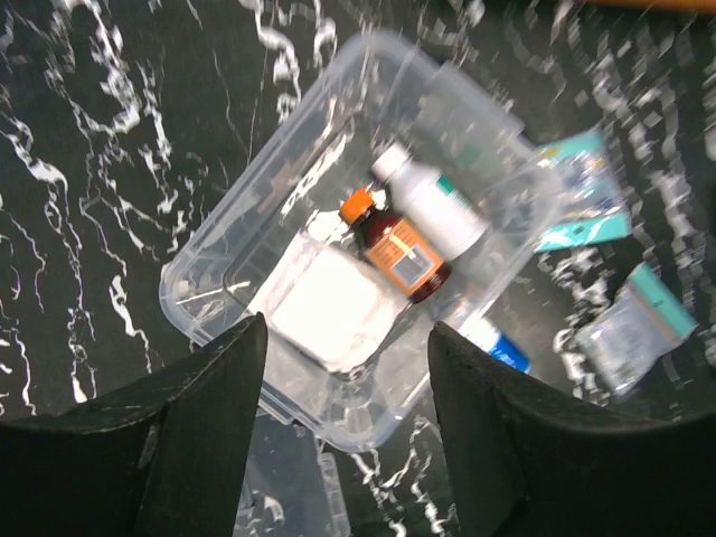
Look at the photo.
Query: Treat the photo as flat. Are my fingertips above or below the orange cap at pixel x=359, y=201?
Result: In the photo, the fingertips are below the orange cap at pixel x=359, y=201.
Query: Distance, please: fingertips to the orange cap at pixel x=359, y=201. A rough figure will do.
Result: 21cm, roughly.
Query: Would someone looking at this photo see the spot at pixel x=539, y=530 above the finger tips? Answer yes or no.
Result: No.
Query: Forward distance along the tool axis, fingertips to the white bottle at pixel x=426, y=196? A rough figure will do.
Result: 18cm more.
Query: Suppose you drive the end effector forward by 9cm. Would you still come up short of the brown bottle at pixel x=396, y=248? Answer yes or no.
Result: Yes.
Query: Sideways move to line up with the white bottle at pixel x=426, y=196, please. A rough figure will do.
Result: Roughly 6cm to the right for the white bottle at pixel x=426, y=196.
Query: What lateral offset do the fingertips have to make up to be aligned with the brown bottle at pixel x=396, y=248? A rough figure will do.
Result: About 4cm to the right, I think.
